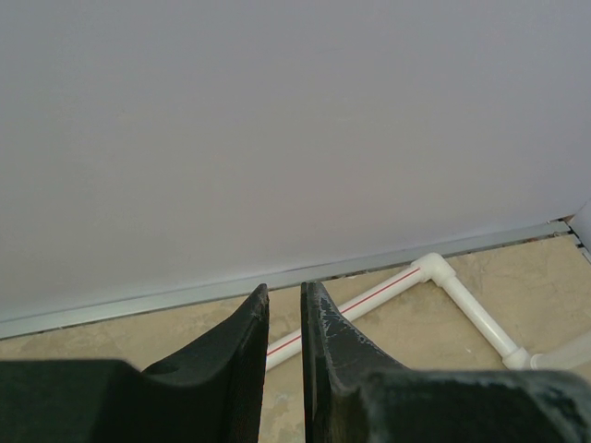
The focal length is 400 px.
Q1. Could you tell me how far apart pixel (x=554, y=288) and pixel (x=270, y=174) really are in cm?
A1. 48.8 centimeters

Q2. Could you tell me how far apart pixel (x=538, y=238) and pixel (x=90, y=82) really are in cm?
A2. 68.9 centimeters

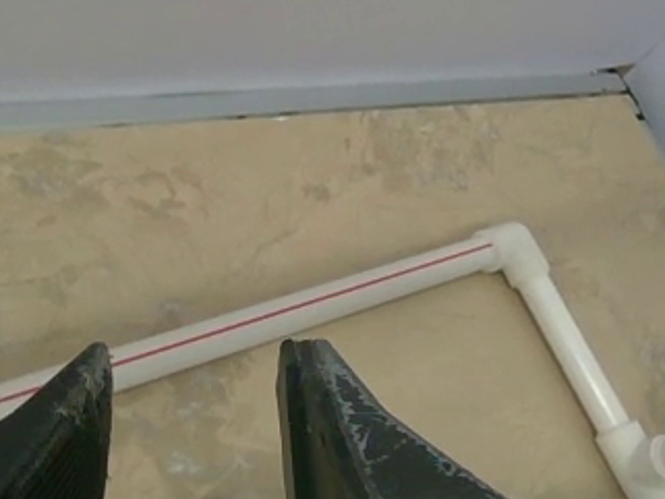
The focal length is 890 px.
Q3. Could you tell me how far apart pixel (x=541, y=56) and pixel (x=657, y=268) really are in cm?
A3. 22.4 centimeters

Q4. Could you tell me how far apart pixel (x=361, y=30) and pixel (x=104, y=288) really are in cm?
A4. 29.2 centimeters

